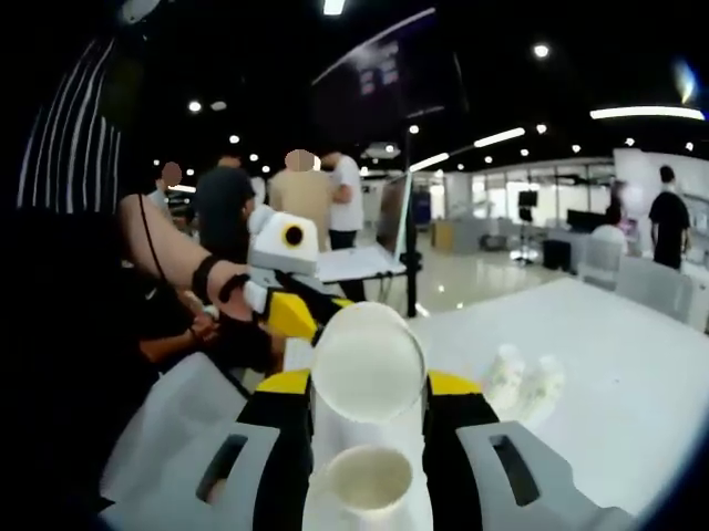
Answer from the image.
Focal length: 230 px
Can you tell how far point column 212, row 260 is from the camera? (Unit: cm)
30.6 centimeters.
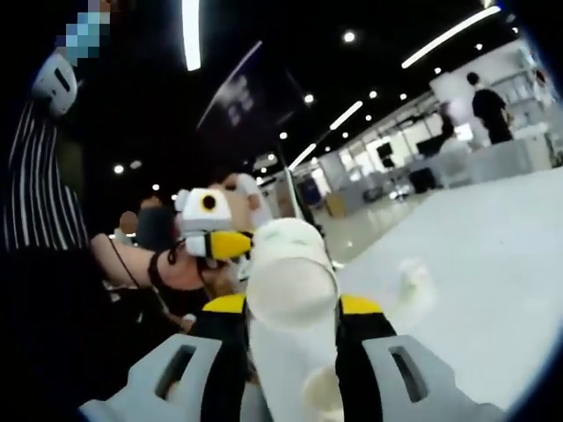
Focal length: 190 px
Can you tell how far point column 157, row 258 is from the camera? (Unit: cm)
25.9 centimeters.
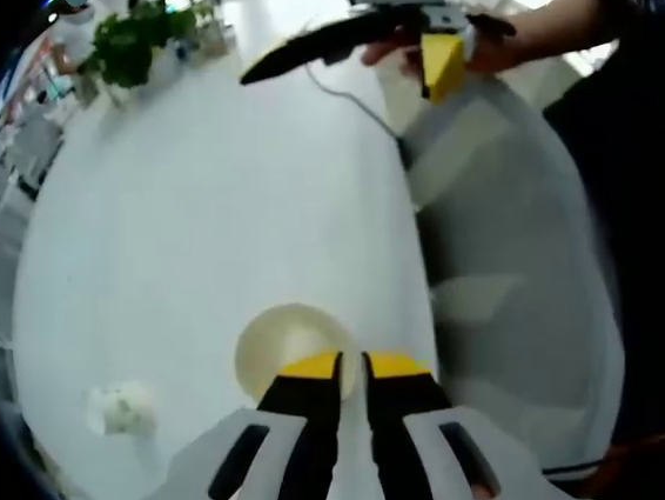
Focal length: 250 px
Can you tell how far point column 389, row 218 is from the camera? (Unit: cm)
28.2 centimeters.
